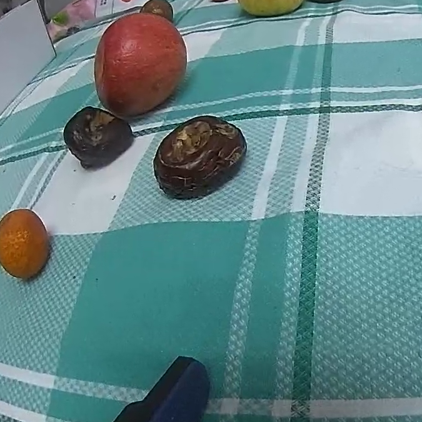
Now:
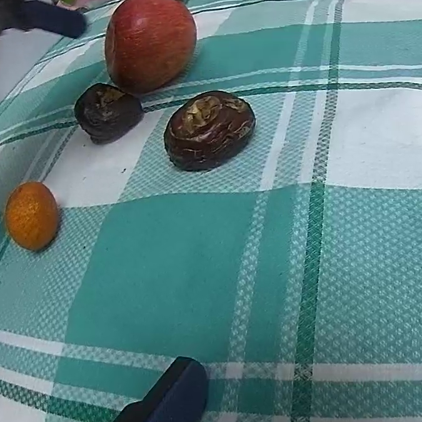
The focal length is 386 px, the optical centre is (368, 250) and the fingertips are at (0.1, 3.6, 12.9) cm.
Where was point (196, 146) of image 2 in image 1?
[186, 173]
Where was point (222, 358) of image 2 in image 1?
[217, 394]
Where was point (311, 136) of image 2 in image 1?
[303, 162]
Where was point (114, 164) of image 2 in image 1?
[103, 191]
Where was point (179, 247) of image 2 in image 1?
[171, 278]
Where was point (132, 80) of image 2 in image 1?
[122, 103]
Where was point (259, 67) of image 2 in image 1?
[250, 90]
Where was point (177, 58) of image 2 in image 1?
[167, 81]
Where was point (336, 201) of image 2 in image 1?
[330, 230]
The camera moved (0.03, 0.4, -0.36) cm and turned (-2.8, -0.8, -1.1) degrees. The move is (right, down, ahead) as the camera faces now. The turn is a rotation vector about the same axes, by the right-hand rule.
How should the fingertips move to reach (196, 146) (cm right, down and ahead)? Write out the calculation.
Match in image 1: (186, 173)
Lens distortion: too large to triangulate
Estimated depth ~ 14.9 cm
Right of the camera ~ -7.4 cm
Down from the camera ~ -4.4 cm
Offset = (right, down, depth) - fingertips = (-7.4, -4.4, 14.9) - (0.1, 3.6, 12.9) = (-7.5, -8.0, 2.0) cm
Between the fingers? no
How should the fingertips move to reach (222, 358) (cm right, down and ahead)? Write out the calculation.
Match in image 1: (217, 394)
Lens distortion: too large to triangulate
Estimated depth ~ 11.2 cm
Right of the camera ~ -4.6 cm
Down from the camera ~ 3.4 cm
Offset = (right, down, depth) - fingertips = (-4.6, 3.4, 11.2) - (0.1, 3.6, 12.9) = (-4.7, -0.2, -1.7) cm
Between the fingers? maybe
